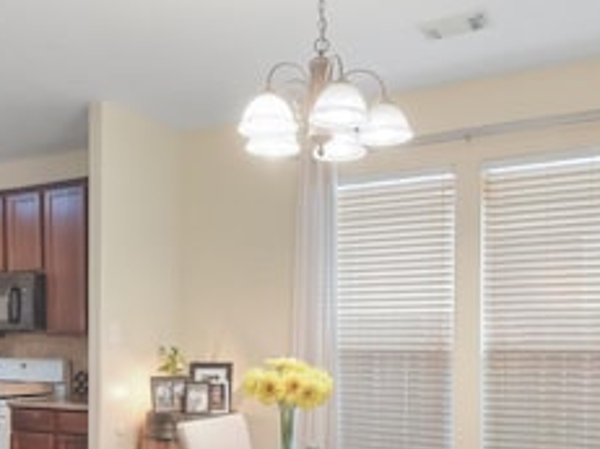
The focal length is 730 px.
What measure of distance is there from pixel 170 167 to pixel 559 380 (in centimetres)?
279

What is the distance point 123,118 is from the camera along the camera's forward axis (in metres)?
4.65

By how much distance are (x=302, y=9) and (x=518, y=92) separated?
1387mm

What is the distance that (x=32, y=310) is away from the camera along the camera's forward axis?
5.10 m

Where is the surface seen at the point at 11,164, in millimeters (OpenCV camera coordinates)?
(-2342, -455, 5951)

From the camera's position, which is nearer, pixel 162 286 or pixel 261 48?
pixel 261 48

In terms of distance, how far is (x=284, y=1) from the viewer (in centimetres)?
330

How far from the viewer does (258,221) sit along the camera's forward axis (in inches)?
186

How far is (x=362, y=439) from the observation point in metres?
4.24

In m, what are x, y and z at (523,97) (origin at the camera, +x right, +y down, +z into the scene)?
(1.16, -0.63, 4.11)

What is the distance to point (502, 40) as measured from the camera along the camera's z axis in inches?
147

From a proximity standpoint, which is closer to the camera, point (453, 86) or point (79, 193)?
point (453, 86)

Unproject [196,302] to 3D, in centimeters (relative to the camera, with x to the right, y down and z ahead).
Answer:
(-70, 54, 484)

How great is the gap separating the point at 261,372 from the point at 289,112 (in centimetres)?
81

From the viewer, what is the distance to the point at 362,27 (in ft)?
11.7

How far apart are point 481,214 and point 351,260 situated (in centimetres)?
79

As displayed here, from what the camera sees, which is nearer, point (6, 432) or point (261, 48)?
point (261, 48)

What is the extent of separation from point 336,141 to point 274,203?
2.21 m

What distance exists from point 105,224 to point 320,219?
4.22ft

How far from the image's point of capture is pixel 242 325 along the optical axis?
4651mm

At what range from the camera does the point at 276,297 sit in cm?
458
